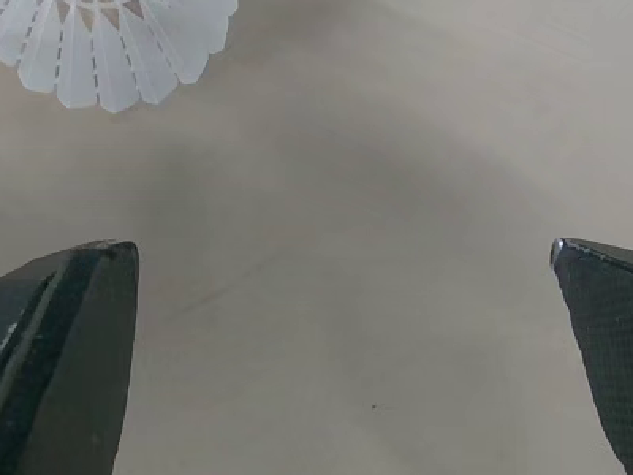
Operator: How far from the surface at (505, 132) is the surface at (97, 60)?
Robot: Estimated: 11.9 cm.
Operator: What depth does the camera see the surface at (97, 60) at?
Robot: Close to 17.7 cm.
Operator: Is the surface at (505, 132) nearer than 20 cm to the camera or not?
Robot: Yes.
